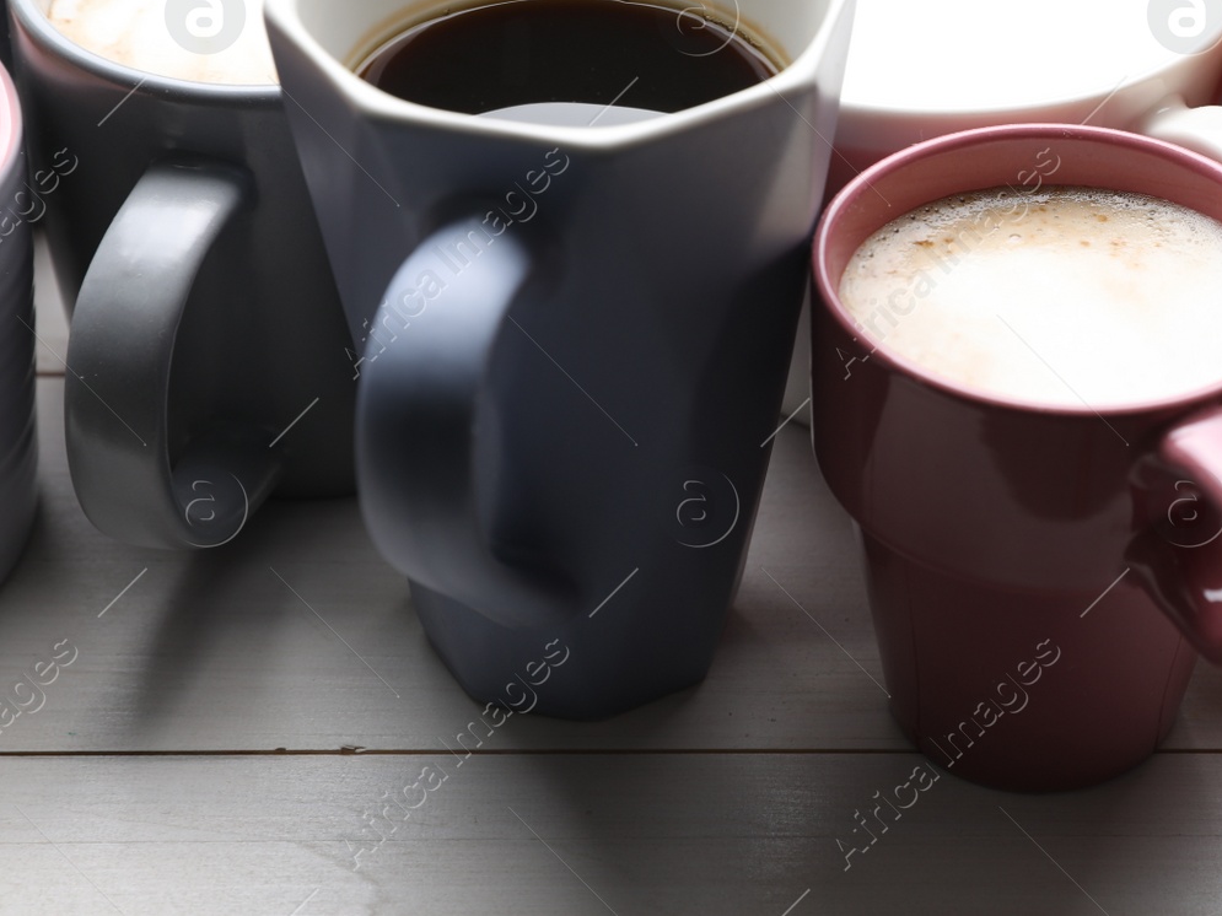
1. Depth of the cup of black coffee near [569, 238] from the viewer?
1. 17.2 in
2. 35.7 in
1
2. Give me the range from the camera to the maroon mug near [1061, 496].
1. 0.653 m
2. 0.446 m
2
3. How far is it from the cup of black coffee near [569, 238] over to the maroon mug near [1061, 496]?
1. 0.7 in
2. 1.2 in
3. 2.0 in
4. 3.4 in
4
